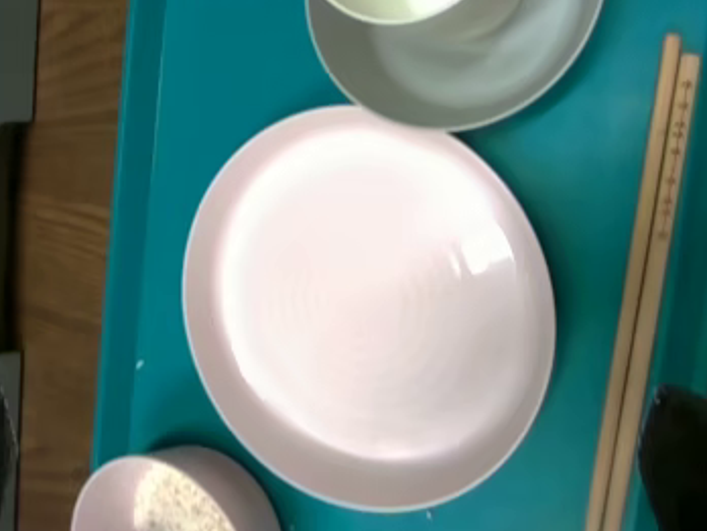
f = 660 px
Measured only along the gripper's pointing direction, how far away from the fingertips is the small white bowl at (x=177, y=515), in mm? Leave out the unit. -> 180
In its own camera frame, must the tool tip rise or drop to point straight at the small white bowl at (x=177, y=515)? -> down
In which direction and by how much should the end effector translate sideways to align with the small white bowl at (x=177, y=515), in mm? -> left 82
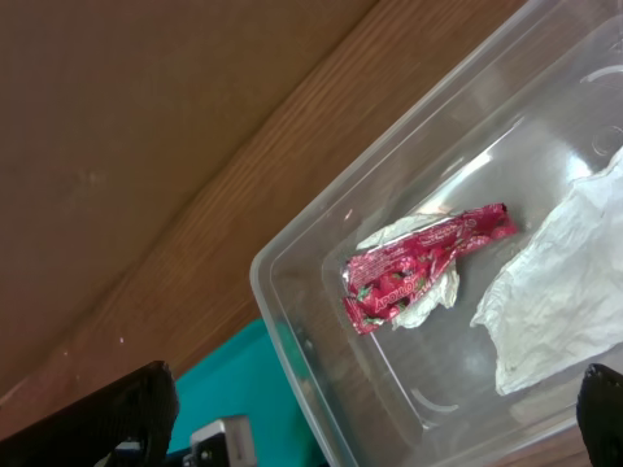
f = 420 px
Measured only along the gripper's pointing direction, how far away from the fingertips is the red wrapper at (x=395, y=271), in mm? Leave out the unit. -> 204
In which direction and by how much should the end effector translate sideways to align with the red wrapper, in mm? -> right 14
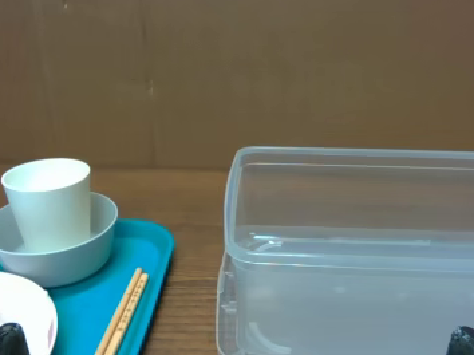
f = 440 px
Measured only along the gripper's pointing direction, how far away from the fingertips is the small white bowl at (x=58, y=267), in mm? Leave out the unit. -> 234
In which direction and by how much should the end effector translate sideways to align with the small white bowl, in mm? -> left 151
